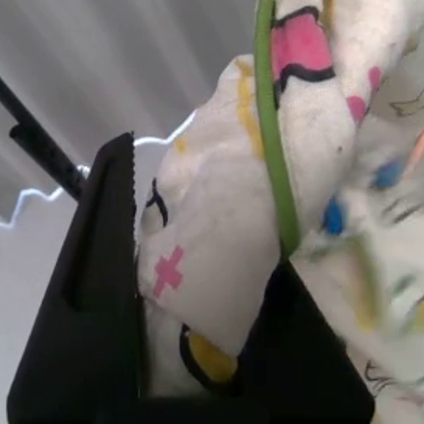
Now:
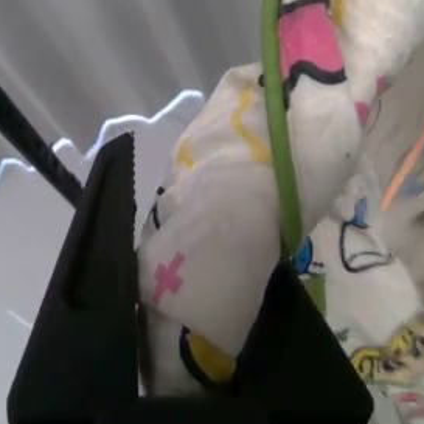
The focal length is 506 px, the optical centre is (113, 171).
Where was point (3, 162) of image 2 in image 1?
[22, 193]
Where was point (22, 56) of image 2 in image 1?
[37, 88]
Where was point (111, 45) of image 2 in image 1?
[123, 71]
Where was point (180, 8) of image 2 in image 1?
[189, 30]
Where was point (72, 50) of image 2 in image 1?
[85, 78]
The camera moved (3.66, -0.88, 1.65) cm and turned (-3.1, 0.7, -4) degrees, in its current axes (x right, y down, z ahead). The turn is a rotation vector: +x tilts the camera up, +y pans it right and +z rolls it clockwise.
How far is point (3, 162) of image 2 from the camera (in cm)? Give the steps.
Match in image 1: (22, 193)
Lens distortion: small
With the camera's turn undone = (22, 193) rotated by (3.1, -0.7, 4) degrees = (15, 159)
Parallax in x = 15 − 3 = 12 px
Pixels from centre = 15 − 113 = -98 px
Depth = (focal length × move right − pixels from centre × move ahead) ÷ parallax = (506 × 3.66 − (-98) × 1.65) ÷ 12 = (1851.96 − (-161.7)) ÷ 12 = 2013.66 ÷ 12 = 167.8 cm
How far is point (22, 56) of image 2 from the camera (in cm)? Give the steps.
Match in image 1: (37, 88)
Lens distortion: small
With the camera's turn undone = (37, 88) rotated by (3.1, -0.7, 4) degrees = (37, 54)
Parallax in x = 37 − 22 = 15 px
Pixels from centre = 37 − 113 = -76 px
Depth = (focal length × move right − pixels from centre × move ahead) ÷ parallax = (506 × 3.66 − (-76) × 1.65) ÷ 15 = (1851.96 − (-125.4)) ÷ 15 = 1977.36 ÷ 15 = 131.8 cm
